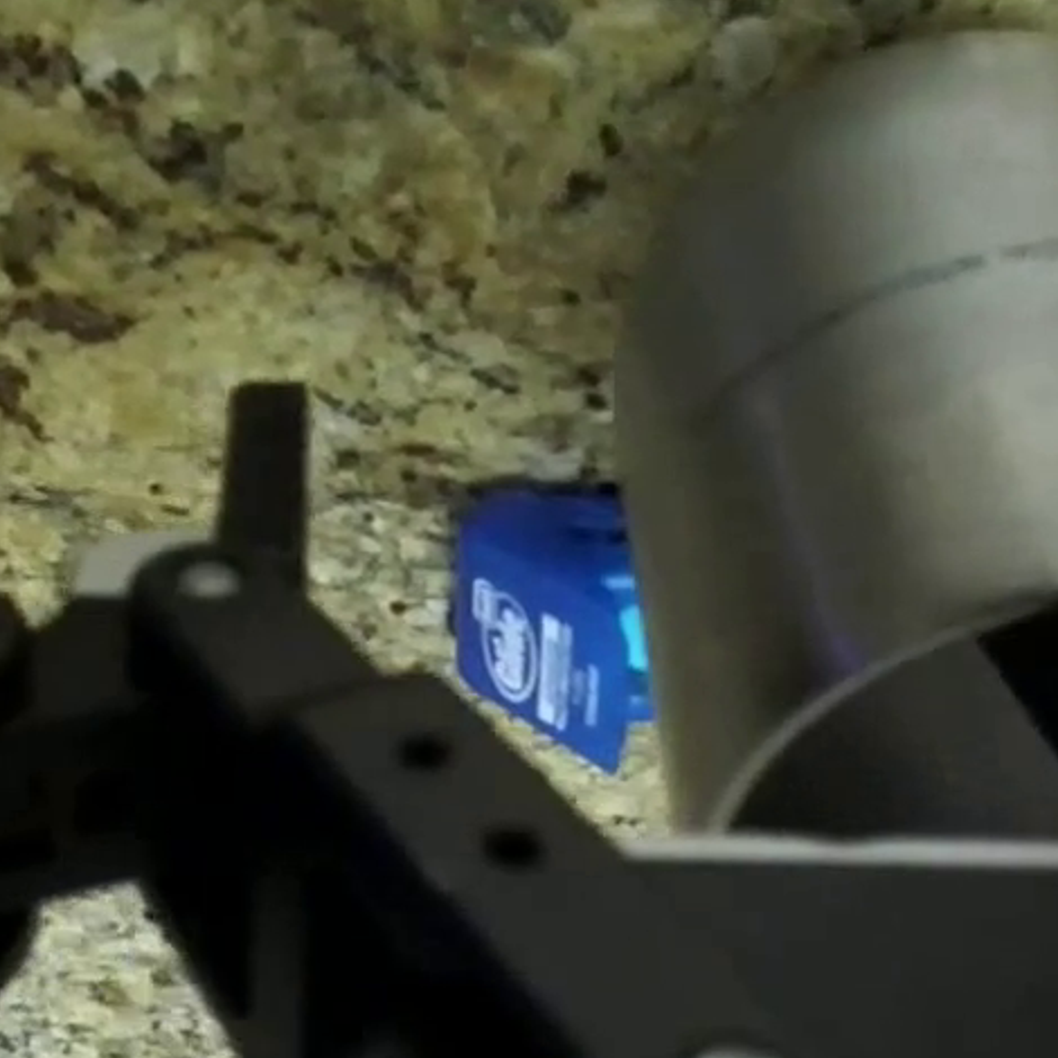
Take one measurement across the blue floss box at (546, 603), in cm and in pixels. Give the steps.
Real size: about 4.2 cm
Opposite edges: (535, 484), (560, 744)
Apparent size = sqrt((560 - 535)^2 + (744 - 484)^2) = 261 px
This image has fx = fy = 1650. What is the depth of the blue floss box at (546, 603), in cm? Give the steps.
Distance = focal length * real size / apparent size = 1650 * 4.2 / 261 = 26.6 cm
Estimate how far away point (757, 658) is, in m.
0.149
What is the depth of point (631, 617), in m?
0.250
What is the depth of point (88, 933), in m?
0.364
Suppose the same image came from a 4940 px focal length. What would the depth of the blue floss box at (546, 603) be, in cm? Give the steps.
Distance = focal length * real size / apparent size = 4940 * 4.2 / 261 = 79.5 cm
